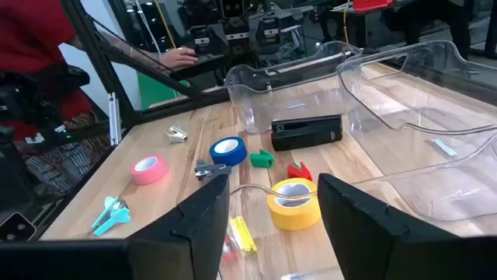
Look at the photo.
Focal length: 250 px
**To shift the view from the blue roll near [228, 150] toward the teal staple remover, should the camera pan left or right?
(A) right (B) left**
B

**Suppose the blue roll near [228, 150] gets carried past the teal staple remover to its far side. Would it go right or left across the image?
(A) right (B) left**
B

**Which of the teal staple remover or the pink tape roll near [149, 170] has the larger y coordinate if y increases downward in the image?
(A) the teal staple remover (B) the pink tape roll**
A

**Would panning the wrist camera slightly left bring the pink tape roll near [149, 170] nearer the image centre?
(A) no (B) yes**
B

